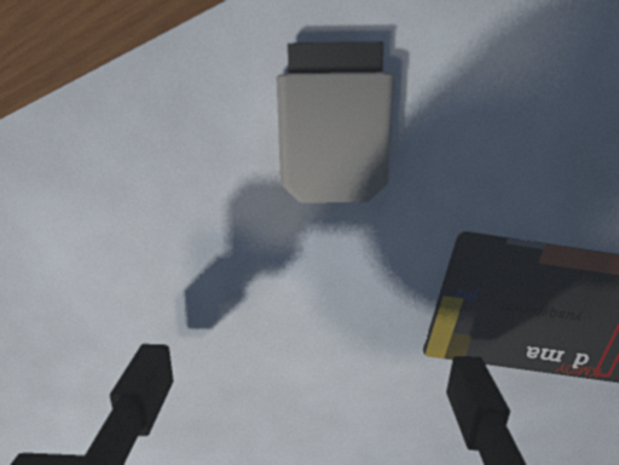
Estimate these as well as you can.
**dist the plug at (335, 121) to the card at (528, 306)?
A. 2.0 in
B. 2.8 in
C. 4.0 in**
C

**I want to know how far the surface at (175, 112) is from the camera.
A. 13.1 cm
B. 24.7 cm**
A

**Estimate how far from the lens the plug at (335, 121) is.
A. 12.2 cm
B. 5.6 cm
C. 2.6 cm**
A

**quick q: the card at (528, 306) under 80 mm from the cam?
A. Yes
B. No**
B

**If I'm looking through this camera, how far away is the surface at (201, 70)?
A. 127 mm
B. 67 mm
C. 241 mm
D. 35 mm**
A

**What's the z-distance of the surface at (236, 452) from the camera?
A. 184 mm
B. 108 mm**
A

